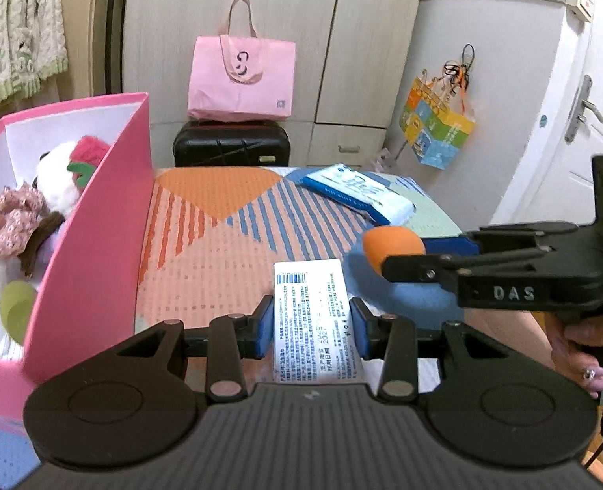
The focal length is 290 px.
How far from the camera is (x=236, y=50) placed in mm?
718

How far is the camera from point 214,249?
24.6 centimetres

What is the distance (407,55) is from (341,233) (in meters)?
1.088

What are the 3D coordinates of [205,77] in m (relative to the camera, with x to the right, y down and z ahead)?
(-0.281, -0.478, 0.717)

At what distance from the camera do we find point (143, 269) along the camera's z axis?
21.4cm

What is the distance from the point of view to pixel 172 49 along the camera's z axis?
703mm

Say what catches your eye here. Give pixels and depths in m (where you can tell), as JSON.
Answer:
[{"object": "pink tote bag", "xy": [241, 81], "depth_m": 0.750}, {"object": "patterned mat", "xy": [212, 236], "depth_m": 0.259}, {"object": "colourful bag", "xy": [436, 129], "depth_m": 0.734}, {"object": "black suitcase", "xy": [231, 143], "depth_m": 0.778}, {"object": "floral cloth", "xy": [15, 220]}, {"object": "pink box", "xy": [97, 243], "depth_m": 0.118}]

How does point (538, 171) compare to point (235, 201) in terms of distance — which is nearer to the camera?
point (235, 201)

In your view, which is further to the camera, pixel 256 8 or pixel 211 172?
pixel 256 8

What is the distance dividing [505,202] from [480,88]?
0.344m

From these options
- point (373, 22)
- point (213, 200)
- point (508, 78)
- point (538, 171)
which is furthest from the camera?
point (373, 22)

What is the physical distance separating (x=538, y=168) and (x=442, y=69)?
426 mm

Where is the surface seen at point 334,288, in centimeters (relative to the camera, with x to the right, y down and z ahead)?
(1.7, 2.3, 15.3)

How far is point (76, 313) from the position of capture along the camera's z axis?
8.6 cm

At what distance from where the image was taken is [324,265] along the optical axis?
0.165 metres

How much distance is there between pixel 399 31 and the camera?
85.6cm

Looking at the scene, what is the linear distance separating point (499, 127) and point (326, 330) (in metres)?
0.799

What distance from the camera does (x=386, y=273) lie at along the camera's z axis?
0.172 meters
